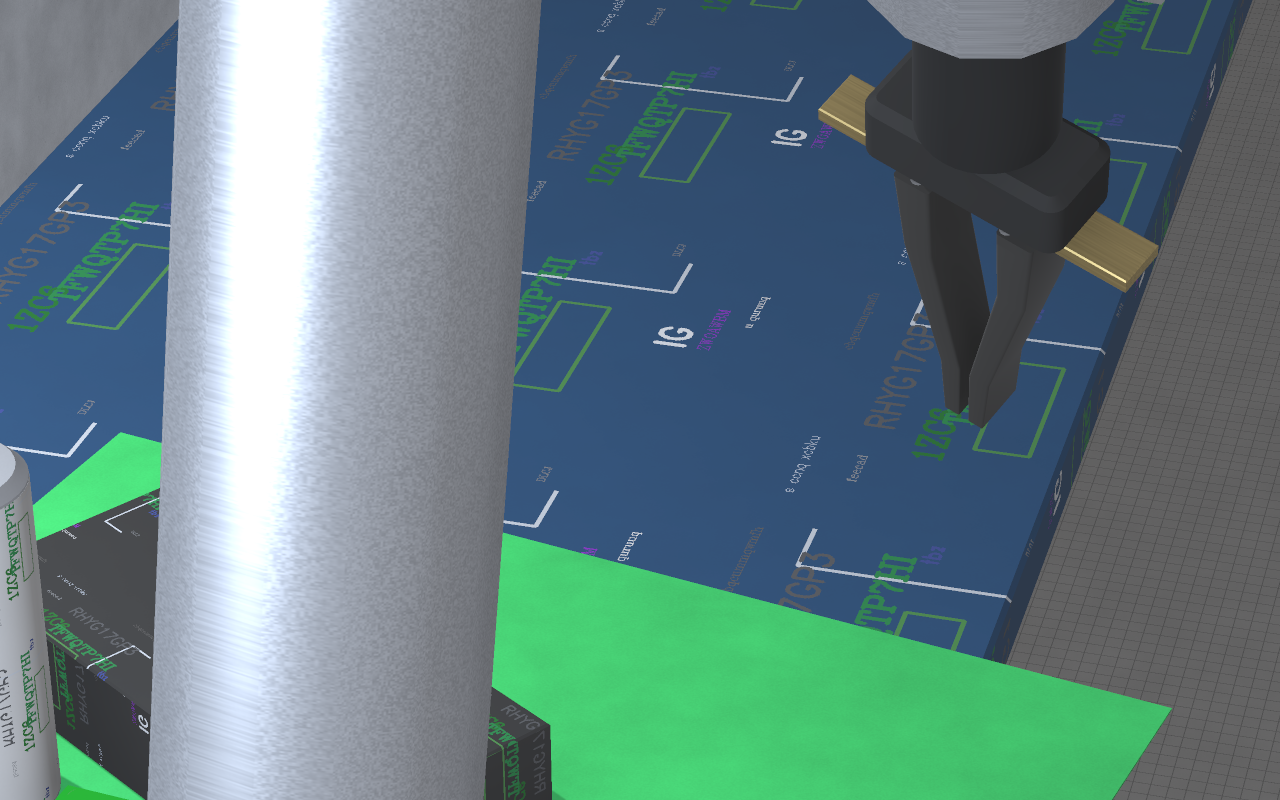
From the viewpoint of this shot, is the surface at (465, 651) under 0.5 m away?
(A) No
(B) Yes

A

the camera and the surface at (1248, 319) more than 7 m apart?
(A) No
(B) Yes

A

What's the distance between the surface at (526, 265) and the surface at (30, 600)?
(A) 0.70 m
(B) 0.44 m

B

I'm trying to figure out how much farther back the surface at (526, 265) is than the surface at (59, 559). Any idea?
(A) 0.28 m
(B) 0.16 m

A

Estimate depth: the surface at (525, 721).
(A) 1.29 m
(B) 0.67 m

A

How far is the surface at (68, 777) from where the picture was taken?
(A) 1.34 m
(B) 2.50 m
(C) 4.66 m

A

